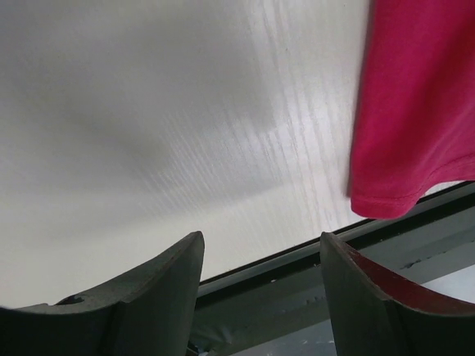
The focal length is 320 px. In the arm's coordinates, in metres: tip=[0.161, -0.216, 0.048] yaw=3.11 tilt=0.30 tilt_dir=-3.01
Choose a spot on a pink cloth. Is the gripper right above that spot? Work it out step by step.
Pink cloth: pixel (441, 110)
Spot straight below the gripper: (241, 185)
Offset right in the image ≈ 0.091 m
Offset up in the image ≈ 0.042 m
Image right, in the arm's axes = (cos(yaw), sin(yaw)) = (cos(3.11), sin(3.11)) = (-1.000, 0.032)
Image up, in the arm's axes = (-sin(yaw), cos(yaw)) = (-0.032, -1.000)
Move = offset right × image right + offset up × image up = 0.091 × (-1.000, 0.032) + 0.042 × (-0.032, -1.000) = (-0.092, -0.039) m
New position = tip + move = (0.161, -0.216) + (-0.092, -0.039) = (0.069, -0.255) m
Length of the move = √((-0.092)² + (-0.039)²) = 0.100 m
Lined up (within 0.02 m)? 0.100 ≥ 0.02, so no
